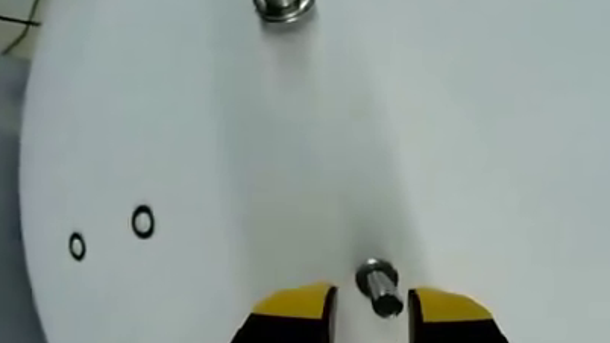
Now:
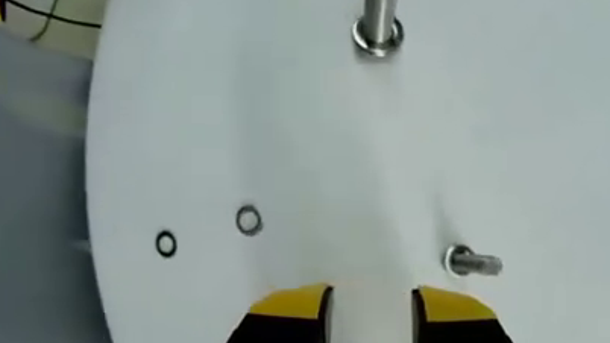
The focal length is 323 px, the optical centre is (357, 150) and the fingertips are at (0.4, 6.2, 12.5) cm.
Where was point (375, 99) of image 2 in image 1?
[288, 75]
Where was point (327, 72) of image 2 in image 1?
[246, 50]
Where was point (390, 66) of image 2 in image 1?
[305, 36]
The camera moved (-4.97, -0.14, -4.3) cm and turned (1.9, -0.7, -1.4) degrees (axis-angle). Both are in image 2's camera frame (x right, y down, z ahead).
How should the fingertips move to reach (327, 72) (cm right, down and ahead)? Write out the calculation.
Same point in image 1: (246, 50)
Lens distortion: too large to triangulate
Depth by eye: about 22.2 cm
Right of the camera: about -2.2 cm
Down from the camera: about -5.5 cm
From the fingertips = (right, down, depth) - fingertips = (-2.2, -5.5, 22.2) - (0.4, 6.2, 12.5) = (-2.6, -11.7, 9.7) cm
Between the fingers? no
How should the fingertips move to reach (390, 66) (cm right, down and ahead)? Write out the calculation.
Same point in image 1: (305, 36)
Lens distortion: small
Without the rotation = (305, 36) rotated by (-1.9, 0.7, 1.4) degrees = (312, 47)
Disparity in x = 312 - 390 = -78 px
Pixels from centre = 312 - 357 = -45 px
Depth = (focal length * move right - pixels from centre * move ahead) / disparity = (323 * (-4.97) - (-45) * (-4.3)) / (-78) = (-1605.31 - 193.5) / (-78) = -1798.81 / (-78) = 23.1 cm
Right of the camera: about 2.4 cm
Down from the camera: about -6.2 cm
From the fingertips = (right, down, depth) - fingertips = (2.4, -6.2, 23.1) - (0.4, 6.2, 12.5) = (2.0, -12.4, 10.6) cm
Between the fingers? no
